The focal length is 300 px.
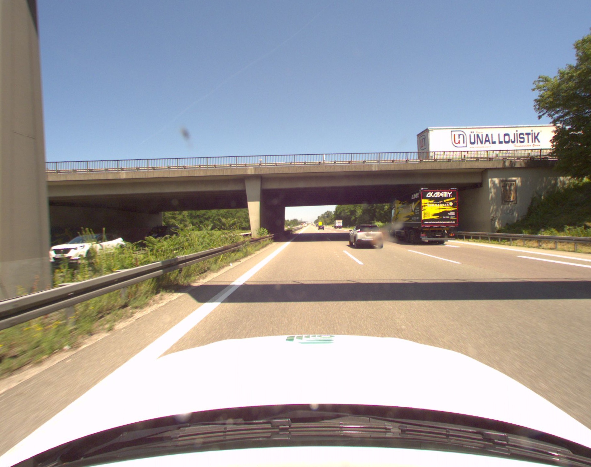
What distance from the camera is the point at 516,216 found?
26032mm

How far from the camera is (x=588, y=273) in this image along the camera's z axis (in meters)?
8.51

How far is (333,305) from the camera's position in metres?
5.61

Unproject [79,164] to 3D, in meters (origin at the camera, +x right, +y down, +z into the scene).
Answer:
(-17.71, -5.62, 25.10)

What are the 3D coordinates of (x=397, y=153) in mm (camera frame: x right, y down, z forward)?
(8932, -6894, 25581)

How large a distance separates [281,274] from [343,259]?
424cm

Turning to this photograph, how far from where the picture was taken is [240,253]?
14.4 meters

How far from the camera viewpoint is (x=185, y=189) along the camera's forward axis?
87.5ft

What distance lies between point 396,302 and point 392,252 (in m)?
10.4

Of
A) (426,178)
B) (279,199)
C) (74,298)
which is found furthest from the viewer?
(279,199)

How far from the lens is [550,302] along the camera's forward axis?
18.2 feet

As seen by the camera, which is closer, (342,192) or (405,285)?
(405,285)

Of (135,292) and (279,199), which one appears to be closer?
(135,292)

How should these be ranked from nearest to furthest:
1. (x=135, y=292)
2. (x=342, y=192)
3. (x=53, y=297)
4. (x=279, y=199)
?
(x=53, y=297) → (x=135, y=292) → (x=342, y=192) → (x=279, y=199)

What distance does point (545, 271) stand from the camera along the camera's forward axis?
9.16 m

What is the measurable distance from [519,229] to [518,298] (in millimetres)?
22412

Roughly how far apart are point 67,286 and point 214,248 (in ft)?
21.5

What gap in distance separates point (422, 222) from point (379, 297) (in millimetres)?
15999

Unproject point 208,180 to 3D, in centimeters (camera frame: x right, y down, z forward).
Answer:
(-765, -469, 2661)

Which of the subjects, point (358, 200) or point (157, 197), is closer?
point (157, 197)

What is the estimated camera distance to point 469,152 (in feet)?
92.9

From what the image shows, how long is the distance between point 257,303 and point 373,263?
6788mm

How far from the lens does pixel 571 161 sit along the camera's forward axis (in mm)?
20948
